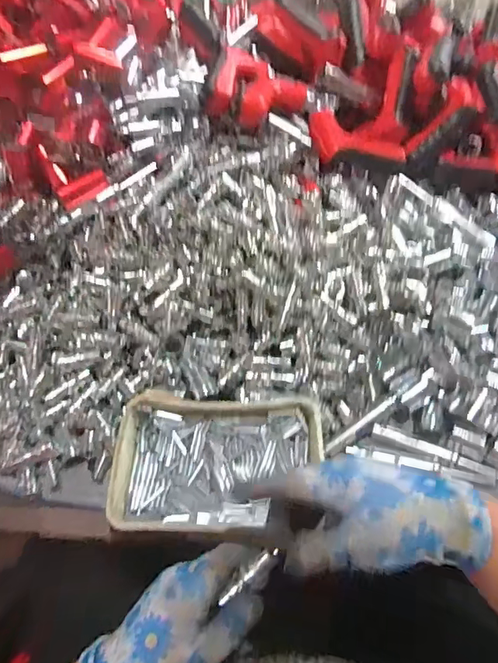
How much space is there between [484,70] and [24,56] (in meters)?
0.614

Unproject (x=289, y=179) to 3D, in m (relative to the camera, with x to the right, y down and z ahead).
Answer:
(0.048, -0.178, 0.578)

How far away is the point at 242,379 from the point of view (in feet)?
1.788

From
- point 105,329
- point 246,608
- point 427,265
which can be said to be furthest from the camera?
point 427,265

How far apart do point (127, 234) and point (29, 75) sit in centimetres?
29.7

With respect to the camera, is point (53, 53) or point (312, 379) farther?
point (53, 53)

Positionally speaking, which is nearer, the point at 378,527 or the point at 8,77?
the point at 378,527

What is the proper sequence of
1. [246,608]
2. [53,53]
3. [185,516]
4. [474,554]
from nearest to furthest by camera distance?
[474,554] → [246,608] → [185,516] → [53,53]

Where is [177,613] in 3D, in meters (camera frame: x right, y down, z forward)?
(-0.048, 0.190, 0.333)

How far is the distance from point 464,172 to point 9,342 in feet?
2.018

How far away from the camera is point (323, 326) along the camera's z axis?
553 mm

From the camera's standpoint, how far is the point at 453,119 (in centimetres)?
63.2

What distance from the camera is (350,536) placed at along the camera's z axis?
32.5cm

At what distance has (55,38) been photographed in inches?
26.58

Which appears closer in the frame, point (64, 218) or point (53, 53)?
point (64, 218)

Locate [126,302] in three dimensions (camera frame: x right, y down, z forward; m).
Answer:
(-0.132, -0.031, 0.535)

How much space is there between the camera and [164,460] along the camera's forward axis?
1.678 ft

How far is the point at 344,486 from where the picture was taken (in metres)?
0.334

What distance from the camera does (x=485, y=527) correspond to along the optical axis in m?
0.316

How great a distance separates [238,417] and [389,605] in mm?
332

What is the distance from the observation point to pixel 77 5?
0.701m

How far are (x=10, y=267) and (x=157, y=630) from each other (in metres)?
0.464

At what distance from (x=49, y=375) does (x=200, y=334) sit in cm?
17.1
